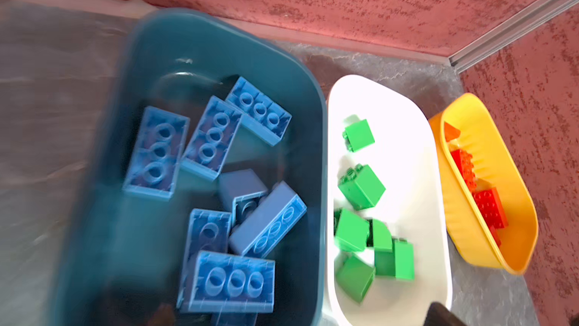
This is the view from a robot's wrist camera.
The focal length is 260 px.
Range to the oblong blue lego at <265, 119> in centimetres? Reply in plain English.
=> Roughly 26 cm from the viewpoint.
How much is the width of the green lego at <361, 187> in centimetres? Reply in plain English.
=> It's about 4 cm across.
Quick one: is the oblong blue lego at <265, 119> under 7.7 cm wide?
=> Yep
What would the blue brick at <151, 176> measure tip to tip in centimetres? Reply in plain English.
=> Somewhere around 7 cm.
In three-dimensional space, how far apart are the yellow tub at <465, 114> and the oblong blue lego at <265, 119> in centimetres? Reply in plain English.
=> 36 cm
